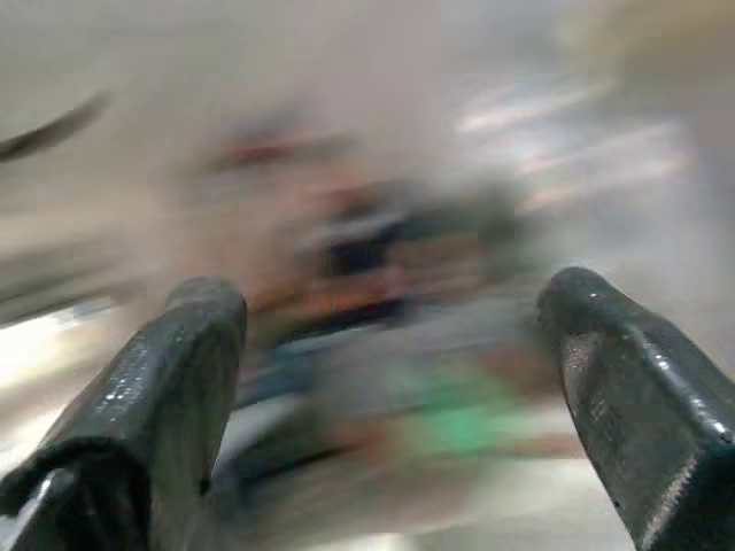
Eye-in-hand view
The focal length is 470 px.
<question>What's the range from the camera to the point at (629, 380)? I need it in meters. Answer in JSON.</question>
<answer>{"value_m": 0.066}</answer>
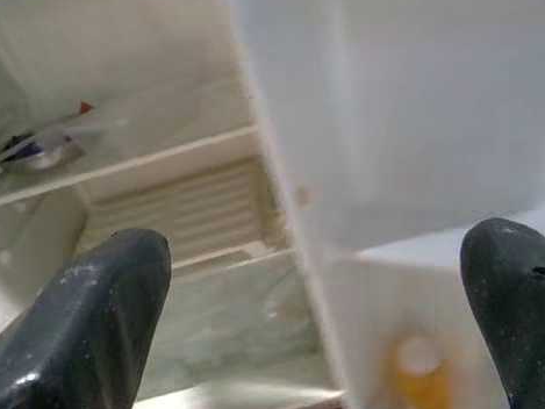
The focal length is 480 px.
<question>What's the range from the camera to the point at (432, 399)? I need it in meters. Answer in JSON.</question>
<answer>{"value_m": 0.460}</answer>
